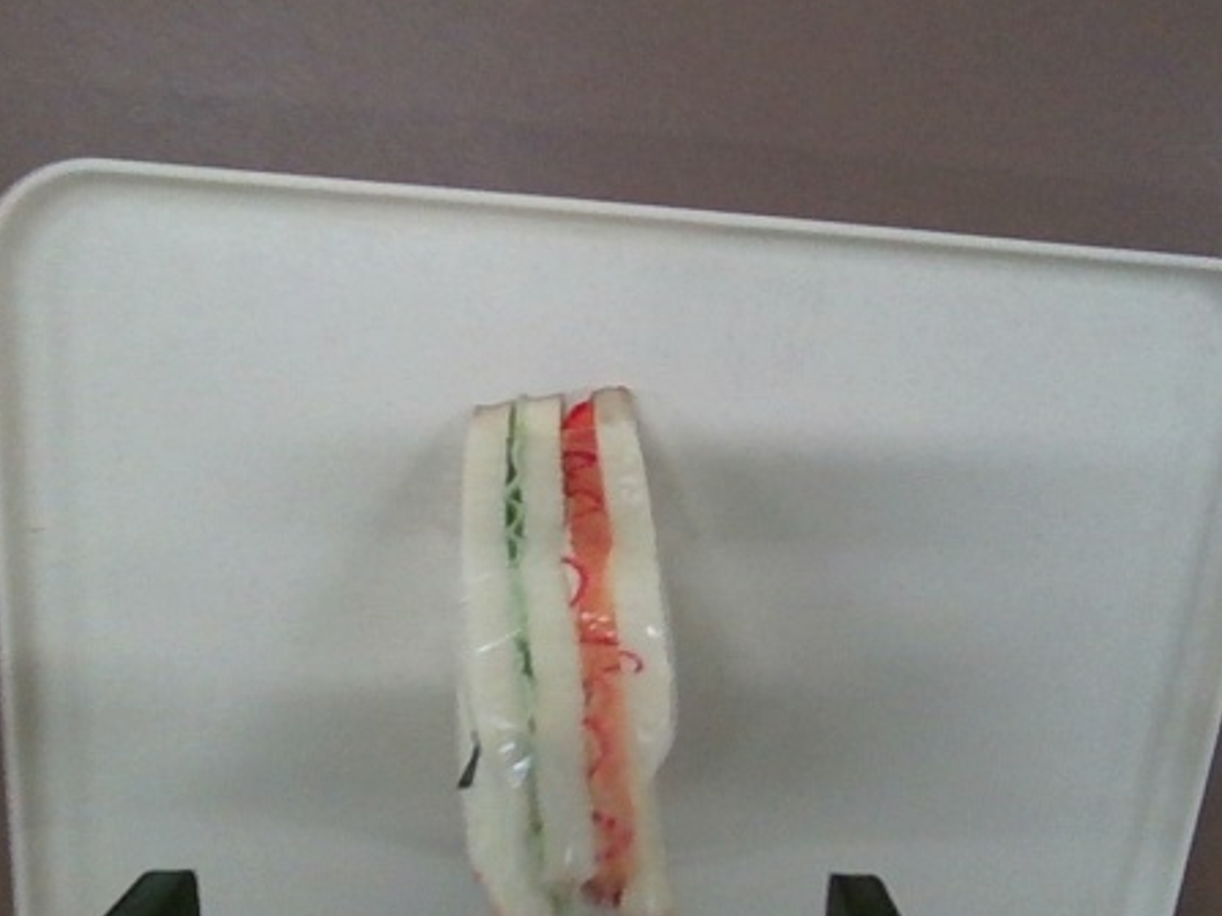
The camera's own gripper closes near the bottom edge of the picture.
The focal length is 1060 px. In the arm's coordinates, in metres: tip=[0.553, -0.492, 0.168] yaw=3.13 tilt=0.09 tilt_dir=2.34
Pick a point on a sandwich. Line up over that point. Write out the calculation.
Sandwich: at (567, 687)
Where the gripper would land: (524, 676)
Offset right in the picture ≈ 0.010 m
Offset up in the picture ≈ -0.002 m
Picture right, in the arm's axes = (cos(yaw), sin(yaw)) = (cos(3.13), sin(3.13)) = (-1.000, 0.012)
Picture up, in the arm's axes = (-sin(yaw), cos(yaw)) = (-0.012, -1.000)
Move = offset right * picture right + offset up * picture up = 0.010 * (-1.000, 0.012) + (-0.002) * (-0.012, -1.000) = (-0.010, 0.002) m
New position = tip + move = (0.553, -0.492) + (-0.010, 0.002) = (0.543, -0.490) m
Distance to move = sqrt((-0.010)^2 + 0.002^2) = 0.010 m
Lined up before the move (within 0.02 m)? 0.010 < 0.02, so yes
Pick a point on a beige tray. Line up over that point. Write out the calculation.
Beige tray: at (977, 619)
Where the gripper would land: (524, 676)
Offset right in the picture ≈ 0.141 m
Offset up in the picture ≈ -0.010 m, ignoring height (the point only appears above the landing spot because of the viewpoint)
Picture right, in the arm's axes = (cos(yaw), sin(yaw)) = (cos(3.13), sin(3.13)) = (-1.000, 0.012)
Picture up, in the arm's axes = (-sin(yaw), cos(yaw)) = (-0.012, -1.000)
Move = offset right * picture right + offset up * picture up = 0.141 * (-1.000, 0.012) + (-0.010) * (-0.012, -1.000) = (-0.141, 0.012) m
New position = tip + move = (0.553, -0.492) + (-0.141, 0.012) = (0.412, -0.480) m
Distance to move = sqrt((-0.141)^2 + 0.012^2) = 0.142 m
Lined up before the move (within 0.02 m)? 0.142 >= 0.02, so no
